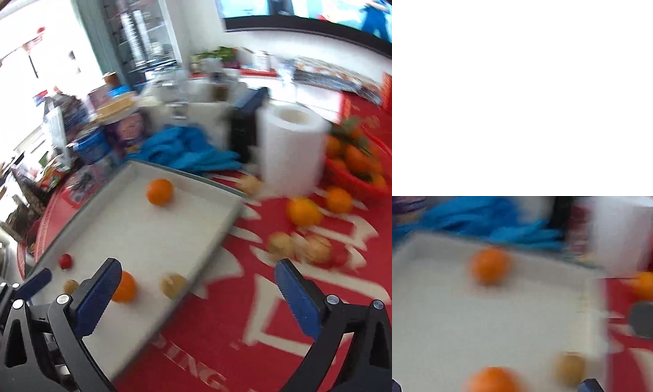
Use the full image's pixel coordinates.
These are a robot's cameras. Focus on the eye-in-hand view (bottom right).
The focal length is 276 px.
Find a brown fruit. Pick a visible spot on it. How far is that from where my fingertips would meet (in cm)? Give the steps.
Where the fingertips would meet: at (488, 383), depth: about 13.1 cm
Brown fruit: at (570, 368), depth: about 18.0 cm
Ahead = object depth - fingertip depth = 18.0 - 13.1 = 4.9 cm
Right of the fingertips: about 5.6 cm
Down from the fingertips: about 0.4 cm
Distance = sqrt(ahead^2 + right^2 + down^2) = sqrt(4.9^2 + 5.6^2 + 0.4^2) = 7.5 cm
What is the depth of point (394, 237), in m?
0.29
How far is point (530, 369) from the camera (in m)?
0.20
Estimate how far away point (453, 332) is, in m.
0.23
